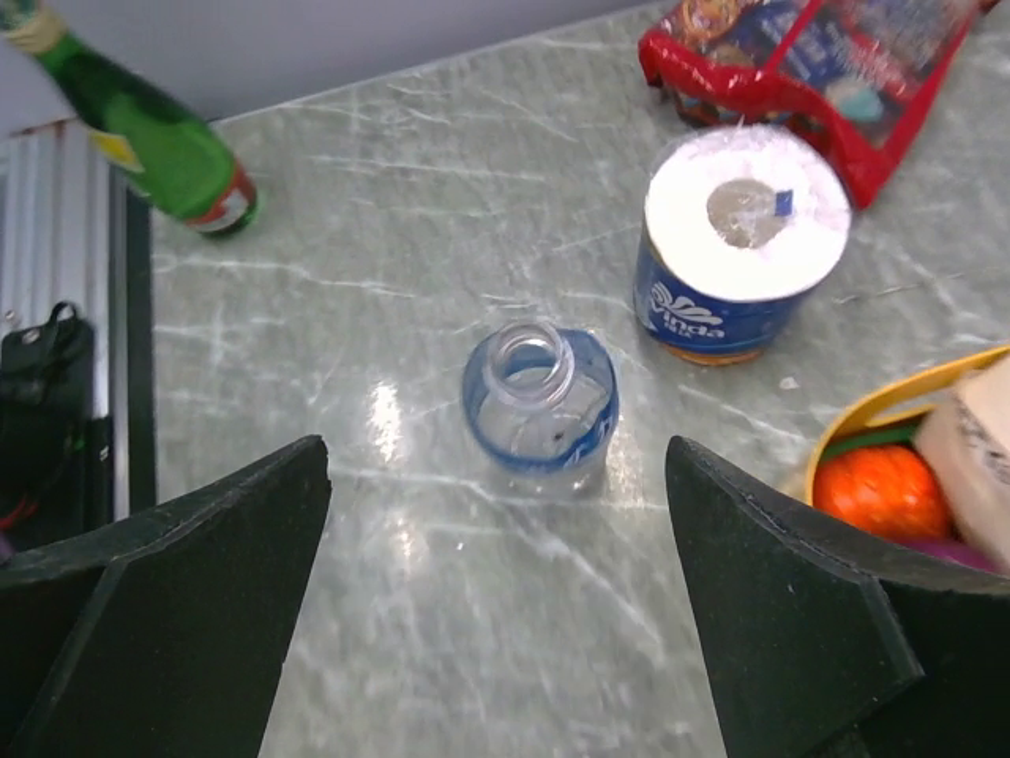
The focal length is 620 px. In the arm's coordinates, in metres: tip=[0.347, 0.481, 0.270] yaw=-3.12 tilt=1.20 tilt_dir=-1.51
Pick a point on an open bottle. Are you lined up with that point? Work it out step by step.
Open bottle: pixel (540, 395)
Where the gripper would land if lowered straight down: (556, 535)
Offset right in the picture ≈ 0.006 m, ignoring height (the point only appears left of the landing spot because of the viewpoint)
Offset up in the picture ≈ 0.033 m
Picture right, in the arm's axes = (cos(yaw), sin(yaw)) = (cos(-3.12), sin(-3.12)) = (-1.000, -0.022)
Picture up, in the arm's axes = (-sin(yaw), cos(yaw)) = (0.022, -1.000)
Move = offset right × picture right + offset up × picture up = 0.006 × (-1.000, -0.022) + 0.033 × (0.022, -1.000) = (-0.005, -0.033) m
New position = tip + move = (0.347, 0.481) + (-0.005, -0.033) = (0.342, 0.448) m
Distance to move = √((-0.005)² + (-0.033)²) = 0.033 m
Lined up (within 0.02 m)? 0.033 ≥ 0.02, so no
